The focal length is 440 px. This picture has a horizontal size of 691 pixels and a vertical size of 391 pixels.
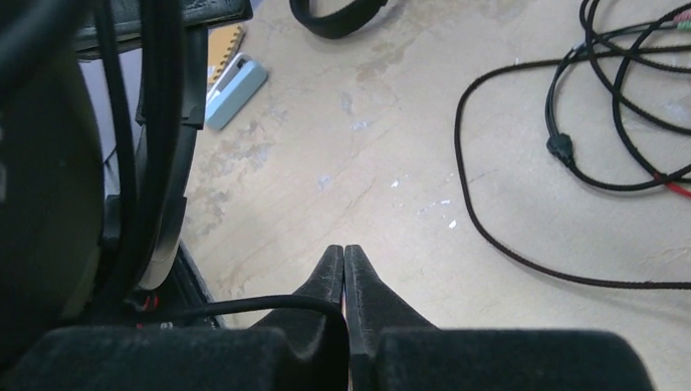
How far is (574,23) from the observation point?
0.369 metres

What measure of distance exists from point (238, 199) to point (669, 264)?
41.7 centimetres

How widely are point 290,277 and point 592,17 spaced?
345 mm

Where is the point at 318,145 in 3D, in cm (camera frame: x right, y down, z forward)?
(-2.9, -5.4, 48.1)

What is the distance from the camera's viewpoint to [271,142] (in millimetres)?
526

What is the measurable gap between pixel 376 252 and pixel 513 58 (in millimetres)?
211

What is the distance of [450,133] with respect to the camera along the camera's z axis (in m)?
0.394

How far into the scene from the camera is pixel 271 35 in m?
0.614

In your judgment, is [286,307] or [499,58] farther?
[499,58]

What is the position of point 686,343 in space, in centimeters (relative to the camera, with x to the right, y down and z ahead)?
(20.1, 8.8, 25.0)

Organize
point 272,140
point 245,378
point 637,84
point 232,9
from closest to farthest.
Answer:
point 245,378 → point 232,9 → point 637,84 → point 272,140

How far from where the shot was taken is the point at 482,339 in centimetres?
3.4

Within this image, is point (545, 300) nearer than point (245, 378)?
No

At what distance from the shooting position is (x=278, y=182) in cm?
49.2

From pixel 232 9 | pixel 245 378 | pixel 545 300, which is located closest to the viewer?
pixel 245 378

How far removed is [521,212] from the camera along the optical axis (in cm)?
33.3

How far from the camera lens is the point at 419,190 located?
390 millimetres

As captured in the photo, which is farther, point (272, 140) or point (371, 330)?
point (272, 140)

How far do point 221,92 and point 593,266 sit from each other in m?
0.471

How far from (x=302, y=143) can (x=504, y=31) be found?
0.770 feet

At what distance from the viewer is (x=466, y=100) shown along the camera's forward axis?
0.398m

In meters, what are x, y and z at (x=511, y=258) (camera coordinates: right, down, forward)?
(0.122, 0.046, 0.318)

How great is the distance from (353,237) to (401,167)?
3.11 inches
